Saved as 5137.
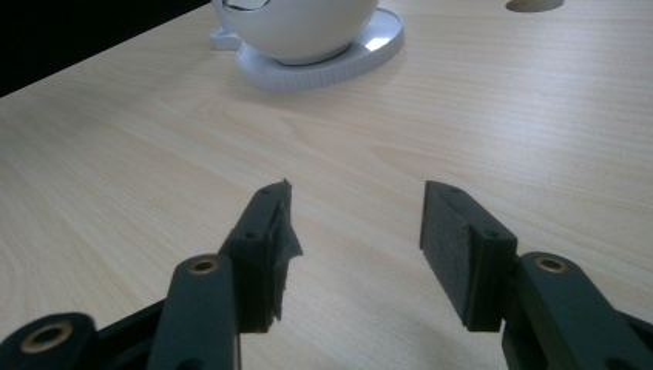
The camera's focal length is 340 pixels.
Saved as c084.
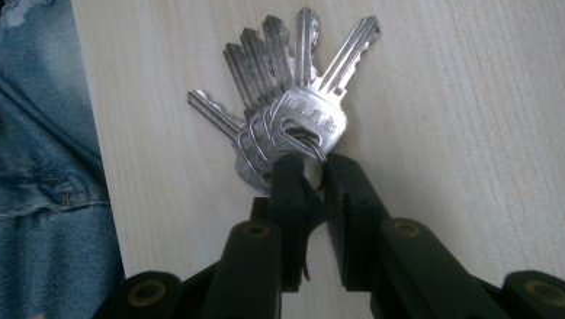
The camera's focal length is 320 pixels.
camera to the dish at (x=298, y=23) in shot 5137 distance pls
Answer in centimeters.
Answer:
24.2cm.
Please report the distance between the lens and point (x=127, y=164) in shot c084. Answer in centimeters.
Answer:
13.2cm.
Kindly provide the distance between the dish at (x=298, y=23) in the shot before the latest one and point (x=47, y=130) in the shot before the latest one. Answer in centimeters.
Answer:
28.1cm.
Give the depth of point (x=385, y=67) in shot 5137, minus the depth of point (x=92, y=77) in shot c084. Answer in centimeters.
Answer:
15.4cm.
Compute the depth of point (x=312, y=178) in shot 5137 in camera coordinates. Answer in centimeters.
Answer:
20.2cm.
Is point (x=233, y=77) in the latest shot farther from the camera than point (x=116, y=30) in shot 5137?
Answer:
No.
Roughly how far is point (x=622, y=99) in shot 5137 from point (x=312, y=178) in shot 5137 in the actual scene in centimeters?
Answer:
19.1cm.
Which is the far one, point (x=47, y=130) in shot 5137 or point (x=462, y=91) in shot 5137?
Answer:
Point (x=47, y=130) in shot 5137.
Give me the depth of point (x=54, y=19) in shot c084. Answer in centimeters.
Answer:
21.3cm.
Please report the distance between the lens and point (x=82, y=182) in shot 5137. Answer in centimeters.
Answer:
25.0cm.
